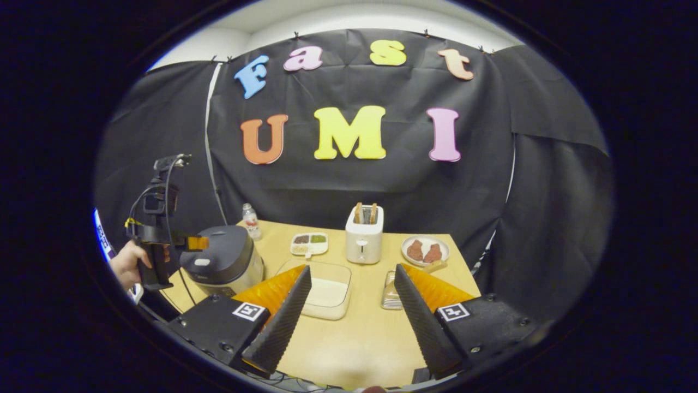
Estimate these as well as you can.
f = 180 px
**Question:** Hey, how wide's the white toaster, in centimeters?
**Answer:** 12.2

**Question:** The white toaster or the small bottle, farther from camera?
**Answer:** small bottle

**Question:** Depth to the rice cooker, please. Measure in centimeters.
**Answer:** 31.1

